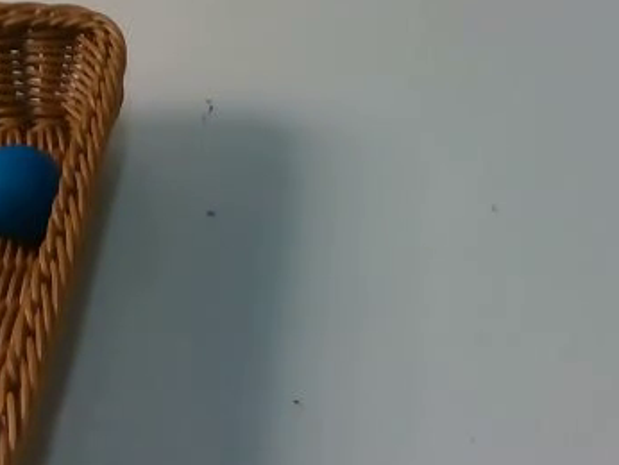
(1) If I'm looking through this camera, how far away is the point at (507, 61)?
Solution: 0.605 m
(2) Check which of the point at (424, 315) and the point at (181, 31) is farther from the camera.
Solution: The point at (181, 31)
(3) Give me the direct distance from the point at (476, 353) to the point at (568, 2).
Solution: 0.263 m
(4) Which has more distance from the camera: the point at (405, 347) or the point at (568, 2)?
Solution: The point at (568, 2)
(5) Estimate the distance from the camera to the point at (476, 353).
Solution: 0.470 m
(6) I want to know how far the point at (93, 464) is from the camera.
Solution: 0.444 m
